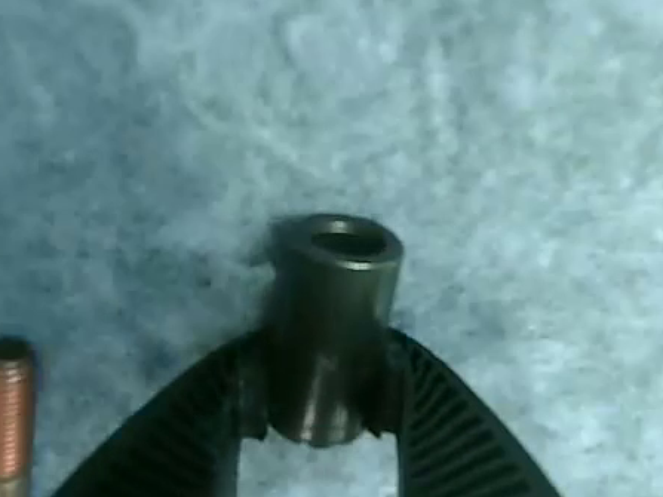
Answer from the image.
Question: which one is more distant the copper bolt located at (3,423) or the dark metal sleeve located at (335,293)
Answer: The copper bolt

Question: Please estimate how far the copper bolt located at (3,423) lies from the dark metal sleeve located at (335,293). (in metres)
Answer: 0.074 m

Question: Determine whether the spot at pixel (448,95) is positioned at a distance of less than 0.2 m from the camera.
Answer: Yes

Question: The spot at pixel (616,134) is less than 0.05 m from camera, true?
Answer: No

